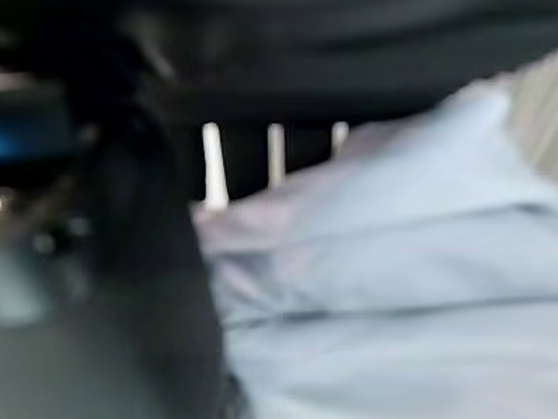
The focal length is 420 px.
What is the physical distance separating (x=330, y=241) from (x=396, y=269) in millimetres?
16

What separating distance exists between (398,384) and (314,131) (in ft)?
0.231

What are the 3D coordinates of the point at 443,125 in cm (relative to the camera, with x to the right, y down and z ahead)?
(3.7, -1.9, 9.4)

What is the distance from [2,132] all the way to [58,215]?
0.48 inches

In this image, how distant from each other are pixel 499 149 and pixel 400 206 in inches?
1.04

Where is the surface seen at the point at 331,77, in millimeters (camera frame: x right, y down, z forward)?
(9, -23, 72)

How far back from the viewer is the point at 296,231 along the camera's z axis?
10.0cm

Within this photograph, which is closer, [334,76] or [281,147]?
[334,76]

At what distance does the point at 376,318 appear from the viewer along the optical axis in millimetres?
97

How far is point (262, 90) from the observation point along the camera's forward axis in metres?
0.074

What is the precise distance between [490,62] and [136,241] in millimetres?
67

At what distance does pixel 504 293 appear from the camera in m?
0.095

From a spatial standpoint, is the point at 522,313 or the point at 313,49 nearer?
the point at 313,49

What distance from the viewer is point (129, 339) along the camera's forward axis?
0.220 ft

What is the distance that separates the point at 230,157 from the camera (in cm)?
11.4

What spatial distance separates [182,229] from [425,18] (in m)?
0.050

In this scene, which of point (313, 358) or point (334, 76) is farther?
point (313, 358)

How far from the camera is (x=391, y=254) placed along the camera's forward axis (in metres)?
0.095

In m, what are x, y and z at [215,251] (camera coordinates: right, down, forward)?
(-0.014, 0.009, 0.094)

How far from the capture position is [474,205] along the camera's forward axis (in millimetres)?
94

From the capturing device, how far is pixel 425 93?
8.3cm
